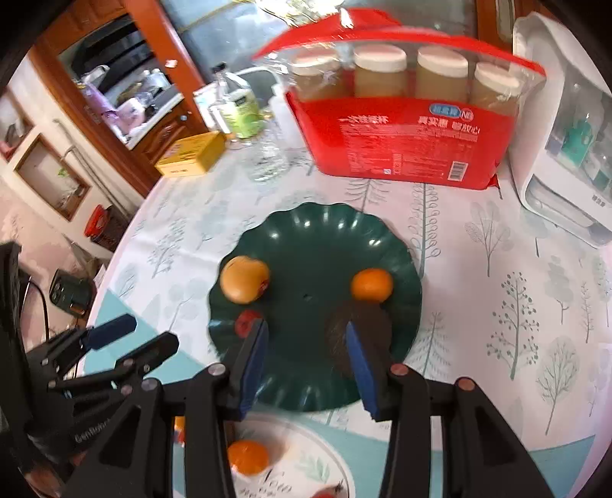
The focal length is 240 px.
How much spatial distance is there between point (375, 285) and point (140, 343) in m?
0.376

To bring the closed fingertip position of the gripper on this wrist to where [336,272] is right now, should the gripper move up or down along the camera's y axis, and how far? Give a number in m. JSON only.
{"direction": "up", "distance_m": 0.027}

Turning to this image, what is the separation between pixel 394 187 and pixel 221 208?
28.6 centimetres

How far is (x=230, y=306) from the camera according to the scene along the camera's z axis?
27.4 cm

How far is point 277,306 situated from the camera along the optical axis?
0.882 feet

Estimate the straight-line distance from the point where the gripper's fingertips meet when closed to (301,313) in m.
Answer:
0.130

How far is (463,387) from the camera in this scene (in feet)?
0.203

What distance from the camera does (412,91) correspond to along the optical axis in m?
0.176

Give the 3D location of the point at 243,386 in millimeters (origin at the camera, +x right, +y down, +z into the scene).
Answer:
(-22, 43, 72)

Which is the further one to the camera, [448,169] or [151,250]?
[151,250]

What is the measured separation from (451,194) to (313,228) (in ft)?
0.680

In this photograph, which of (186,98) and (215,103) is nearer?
(215,103)

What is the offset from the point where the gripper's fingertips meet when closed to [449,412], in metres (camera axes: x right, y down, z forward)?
(0.050, 0.017, -0.070)

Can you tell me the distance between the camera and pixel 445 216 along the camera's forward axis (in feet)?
0.881

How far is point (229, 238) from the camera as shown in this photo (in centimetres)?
34.5

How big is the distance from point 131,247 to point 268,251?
14.75 inches

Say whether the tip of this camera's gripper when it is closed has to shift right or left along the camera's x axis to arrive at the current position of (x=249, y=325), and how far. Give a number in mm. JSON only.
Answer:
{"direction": "left", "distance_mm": 62}

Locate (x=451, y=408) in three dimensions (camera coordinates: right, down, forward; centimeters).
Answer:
(5.2, 5.2, 6.0)

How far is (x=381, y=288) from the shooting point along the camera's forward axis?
216 millimetres

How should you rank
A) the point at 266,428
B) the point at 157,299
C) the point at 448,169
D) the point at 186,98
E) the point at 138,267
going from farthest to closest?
the point at 186,98 > the point at 138,267 > the point at 157,299 > the point at 448,169 > the point at 266,428

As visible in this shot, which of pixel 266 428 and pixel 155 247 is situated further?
pixel 155 247

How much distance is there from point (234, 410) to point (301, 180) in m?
0.350

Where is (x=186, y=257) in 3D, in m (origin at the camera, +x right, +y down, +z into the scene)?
(-0.203, -0.011, 0.355)

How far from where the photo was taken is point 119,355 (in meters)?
0.306

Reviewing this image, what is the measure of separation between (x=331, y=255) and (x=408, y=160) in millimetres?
163

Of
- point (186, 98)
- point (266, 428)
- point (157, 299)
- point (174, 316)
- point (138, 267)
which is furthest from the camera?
point (186, 98)

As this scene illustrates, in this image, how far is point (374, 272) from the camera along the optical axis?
22.2 cm
